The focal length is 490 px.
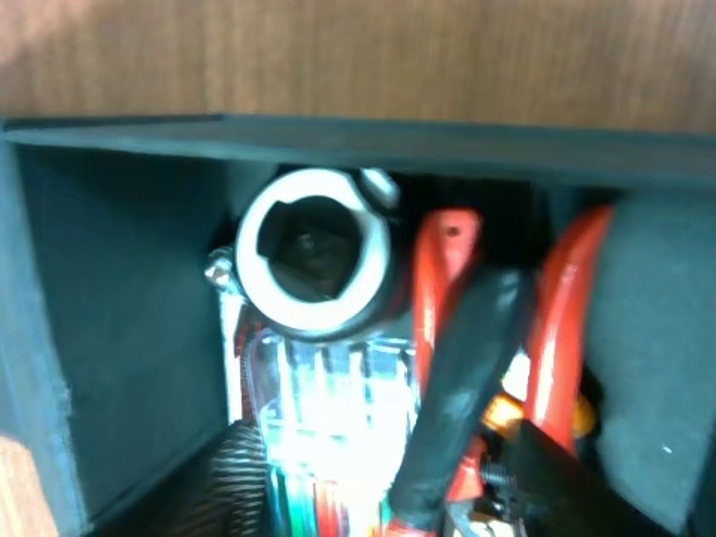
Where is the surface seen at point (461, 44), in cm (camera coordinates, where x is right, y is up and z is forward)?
(3.1, 6.7, 14.2)

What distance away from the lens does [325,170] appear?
0.432 ft

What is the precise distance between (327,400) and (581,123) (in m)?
0.134

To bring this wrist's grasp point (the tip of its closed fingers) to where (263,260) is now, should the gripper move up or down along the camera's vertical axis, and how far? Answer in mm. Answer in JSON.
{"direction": "up", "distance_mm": 36}

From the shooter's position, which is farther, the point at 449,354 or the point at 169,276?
the point at 169,276

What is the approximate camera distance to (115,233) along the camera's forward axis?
148mm

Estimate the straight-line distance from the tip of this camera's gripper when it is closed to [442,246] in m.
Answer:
0.048

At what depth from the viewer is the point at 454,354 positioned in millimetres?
110

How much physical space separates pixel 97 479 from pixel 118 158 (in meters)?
0.100

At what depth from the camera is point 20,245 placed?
128 mm

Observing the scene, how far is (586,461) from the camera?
0.537 ft

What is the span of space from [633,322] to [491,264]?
0.066 metres

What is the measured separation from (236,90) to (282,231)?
0.073m

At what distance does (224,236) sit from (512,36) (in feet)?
0.400

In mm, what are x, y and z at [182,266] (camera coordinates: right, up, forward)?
(-61, 1, 174)

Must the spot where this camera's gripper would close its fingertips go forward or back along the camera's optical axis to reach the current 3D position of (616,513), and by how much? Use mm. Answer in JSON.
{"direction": "back", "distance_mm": 38}

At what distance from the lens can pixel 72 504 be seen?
0.153 meters

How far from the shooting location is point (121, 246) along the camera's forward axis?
0.497 feet

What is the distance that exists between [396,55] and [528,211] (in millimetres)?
64

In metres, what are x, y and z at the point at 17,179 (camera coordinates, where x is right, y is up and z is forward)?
(-0.083, 0.022, 0.123)

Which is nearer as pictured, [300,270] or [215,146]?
[215,146]

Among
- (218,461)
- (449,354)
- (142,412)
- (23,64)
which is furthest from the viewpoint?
(23,64)

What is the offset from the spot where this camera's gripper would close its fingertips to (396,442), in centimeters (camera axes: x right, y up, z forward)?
(1.0, -3.3, 9.2)

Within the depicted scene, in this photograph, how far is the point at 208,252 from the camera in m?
0.184

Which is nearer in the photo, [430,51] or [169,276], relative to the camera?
[430,51]

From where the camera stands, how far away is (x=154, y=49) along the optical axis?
18.6 centimetres

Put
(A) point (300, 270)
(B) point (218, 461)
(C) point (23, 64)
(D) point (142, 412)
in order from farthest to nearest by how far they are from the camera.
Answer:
(C) point (23, 64) > (D) point (142, 412) > (A) point (300, 270) > (B) point (218, 461)
